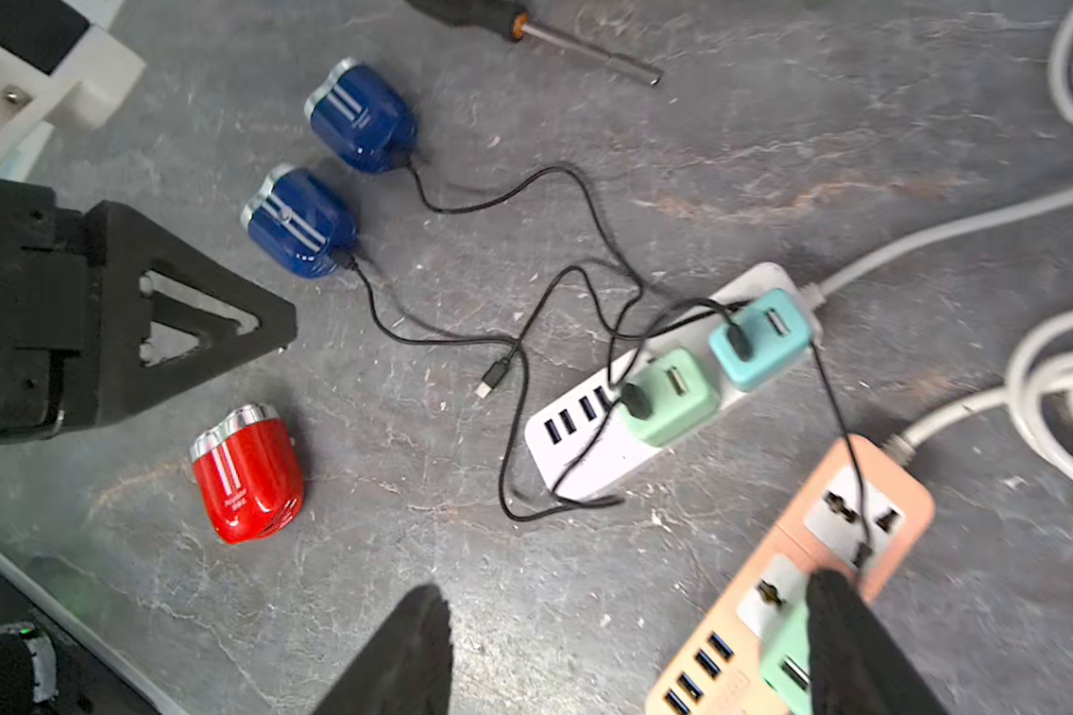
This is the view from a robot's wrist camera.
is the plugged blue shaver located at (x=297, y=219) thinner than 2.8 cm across no
